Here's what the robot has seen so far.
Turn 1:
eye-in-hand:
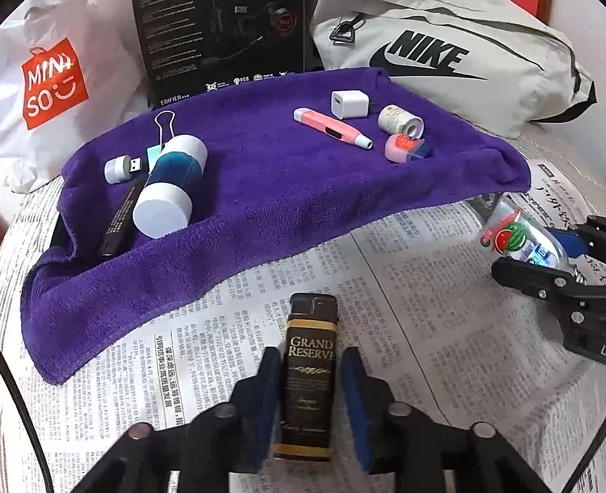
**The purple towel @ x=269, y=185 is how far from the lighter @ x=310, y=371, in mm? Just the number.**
127

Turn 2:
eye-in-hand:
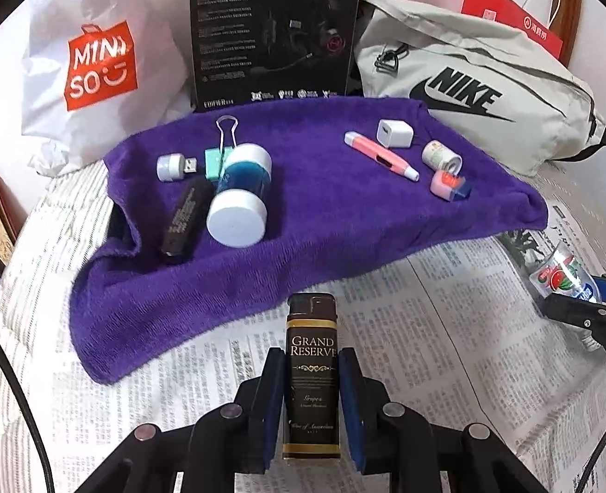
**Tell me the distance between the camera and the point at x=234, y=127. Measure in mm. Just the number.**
261

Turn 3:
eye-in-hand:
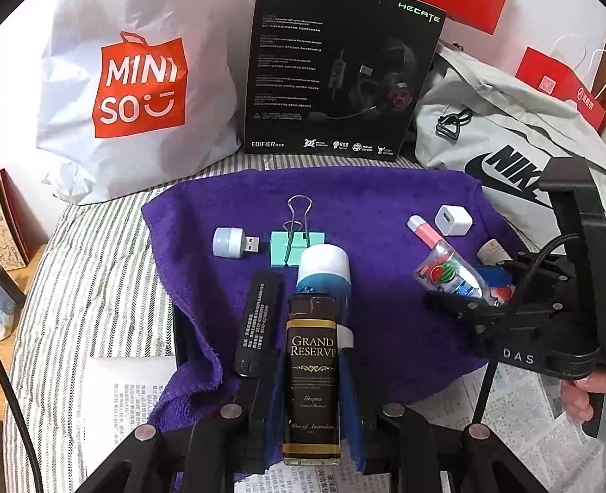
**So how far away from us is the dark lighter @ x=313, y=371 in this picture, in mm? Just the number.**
108

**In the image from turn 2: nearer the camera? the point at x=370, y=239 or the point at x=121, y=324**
point at x=121, y=324

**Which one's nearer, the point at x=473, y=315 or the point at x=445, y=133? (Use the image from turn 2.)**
point at x=473, y=315

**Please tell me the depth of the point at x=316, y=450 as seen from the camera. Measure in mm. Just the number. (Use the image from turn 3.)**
88

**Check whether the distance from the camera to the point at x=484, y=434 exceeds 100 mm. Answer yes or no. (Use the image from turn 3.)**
no

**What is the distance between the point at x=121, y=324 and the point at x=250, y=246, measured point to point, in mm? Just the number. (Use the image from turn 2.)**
76

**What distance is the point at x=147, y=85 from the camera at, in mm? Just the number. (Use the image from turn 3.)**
174

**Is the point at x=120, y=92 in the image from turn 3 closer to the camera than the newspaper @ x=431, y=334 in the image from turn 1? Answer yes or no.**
no

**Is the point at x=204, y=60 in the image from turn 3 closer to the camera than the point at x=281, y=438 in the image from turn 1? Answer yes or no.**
no

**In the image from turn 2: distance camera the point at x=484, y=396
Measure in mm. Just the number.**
117

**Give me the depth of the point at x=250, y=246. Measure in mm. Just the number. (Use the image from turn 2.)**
135

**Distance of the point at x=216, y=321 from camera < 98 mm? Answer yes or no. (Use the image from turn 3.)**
no

